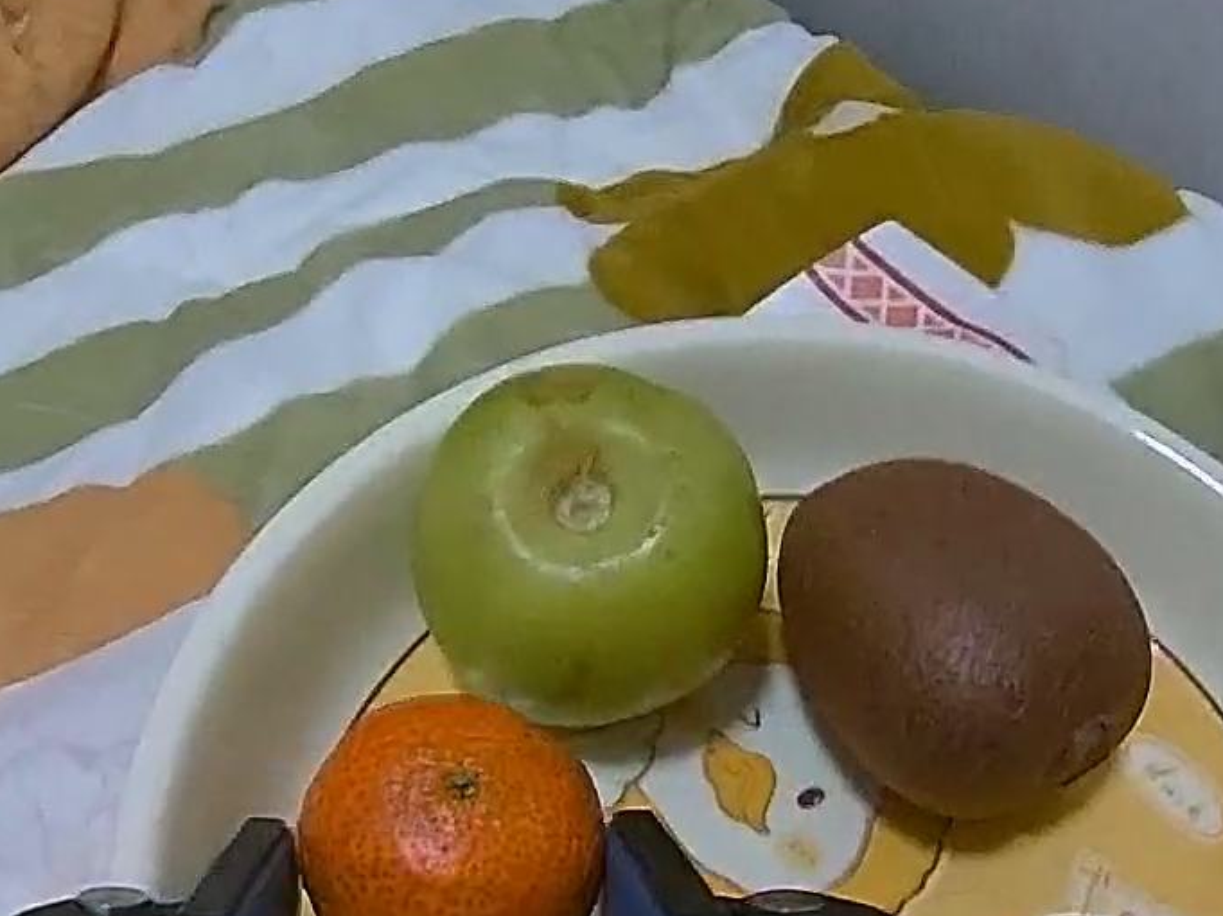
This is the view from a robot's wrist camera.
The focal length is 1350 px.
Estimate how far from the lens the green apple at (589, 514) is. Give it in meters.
0.182
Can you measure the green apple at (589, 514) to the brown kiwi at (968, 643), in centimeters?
5.6
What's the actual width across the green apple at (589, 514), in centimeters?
5.0
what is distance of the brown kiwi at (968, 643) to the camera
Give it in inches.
6.9
